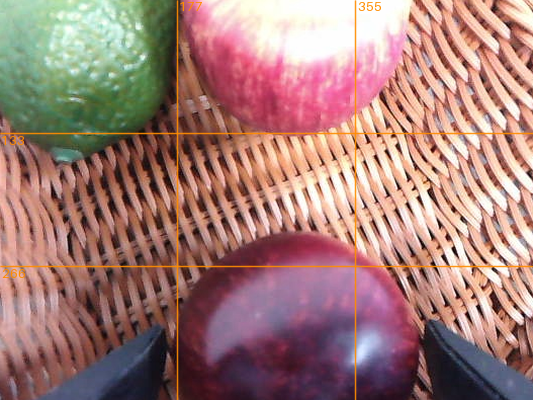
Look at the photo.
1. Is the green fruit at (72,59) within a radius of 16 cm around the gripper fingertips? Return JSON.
{"estimate": true}
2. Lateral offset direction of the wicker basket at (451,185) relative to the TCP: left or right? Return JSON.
{"estimate": "right"}
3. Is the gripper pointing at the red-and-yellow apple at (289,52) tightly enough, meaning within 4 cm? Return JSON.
{"estimate": false}
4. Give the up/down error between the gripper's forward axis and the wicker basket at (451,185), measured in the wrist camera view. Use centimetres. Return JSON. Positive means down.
{"down_cm": -2.5}
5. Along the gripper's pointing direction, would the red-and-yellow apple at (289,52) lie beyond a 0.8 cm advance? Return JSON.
{"estimate": true}
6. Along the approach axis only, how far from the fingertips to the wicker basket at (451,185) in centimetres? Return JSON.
{"estimate_cm": 6.0}
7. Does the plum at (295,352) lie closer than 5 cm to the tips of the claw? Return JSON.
{"estimate": true}
